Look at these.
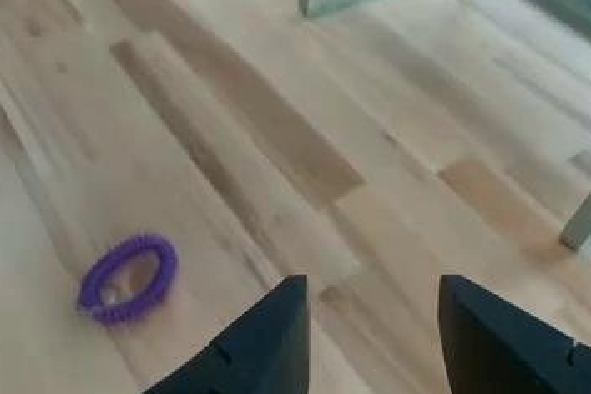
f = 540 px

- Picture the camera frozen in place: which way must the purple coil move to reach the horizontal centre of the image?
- right
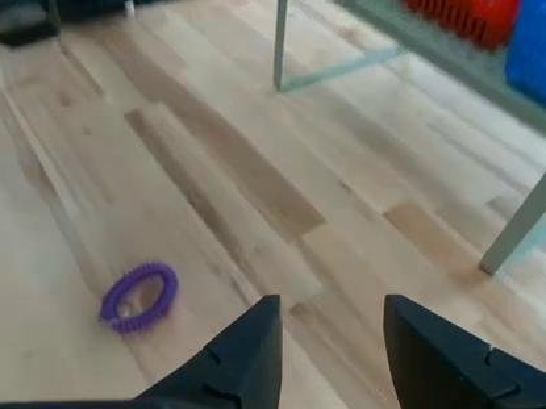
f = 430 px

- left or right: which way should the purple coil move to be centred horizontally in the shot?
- right
